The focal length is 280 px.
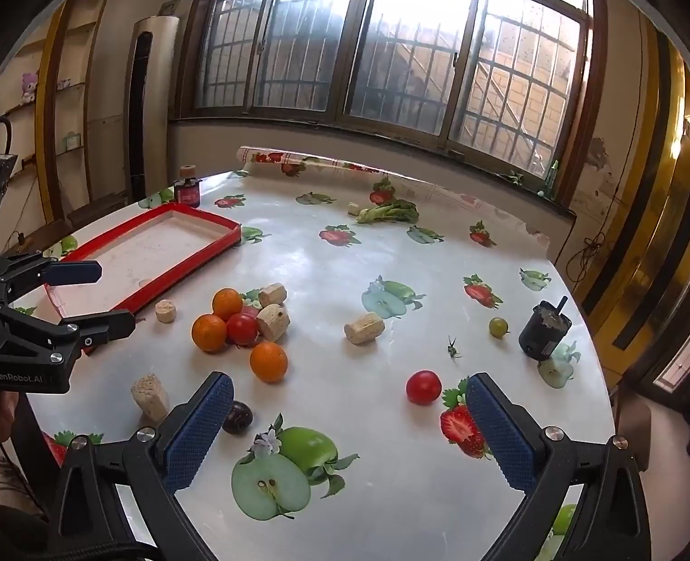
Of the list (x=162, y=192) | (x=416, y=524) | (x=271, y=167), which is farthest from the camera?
(x=271, y=167)

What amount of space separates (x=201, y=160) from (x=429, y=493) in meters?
2.196

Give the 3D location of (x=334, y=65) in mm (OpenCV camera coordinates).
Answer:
(-70, -1312, 1331)

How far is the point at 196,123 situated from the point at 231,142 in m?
0.415

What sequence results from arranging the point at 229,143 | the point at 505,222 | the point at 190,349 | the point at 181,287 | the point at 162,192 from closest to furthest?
the point at 190,349
the point at 181,287
the point at 162,192
the point at 505,222
the point at 229,143

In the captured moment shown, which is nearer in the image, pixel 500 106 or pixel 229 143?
pixel 500 106

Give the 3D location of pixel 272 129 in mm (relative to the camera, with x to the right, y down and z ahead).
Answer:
(-432, -906, 1465)

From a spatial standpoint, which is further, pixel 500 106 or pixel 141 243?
pixel 500 106

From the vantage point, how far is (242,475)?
0.527 ft

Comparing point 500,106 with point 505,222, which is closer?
point 505,222

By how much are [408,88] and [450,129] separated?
36.2cm

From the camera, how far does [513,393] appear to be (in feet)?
0.859

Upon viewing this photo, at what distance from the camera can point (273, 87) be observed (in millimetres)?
1531

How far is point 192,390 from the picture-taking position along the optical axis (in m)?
0.210

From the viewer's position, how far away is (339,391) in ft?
0.795

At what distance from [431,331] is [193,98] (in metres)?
2.420

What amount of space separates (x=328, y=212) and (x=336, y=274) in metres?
0.233

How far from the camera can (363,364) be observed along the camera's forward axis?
273 millimetres

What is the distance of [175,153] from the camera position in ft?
5.825

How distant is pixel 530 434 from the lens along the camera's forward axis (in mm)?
60

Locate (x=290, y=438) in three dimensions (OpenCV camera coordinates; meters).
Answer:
(-0.044, 0.126, 0.195)

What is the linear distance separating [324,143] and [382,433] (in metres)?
1.490

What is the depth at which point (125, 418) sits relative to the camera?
0.164 metres
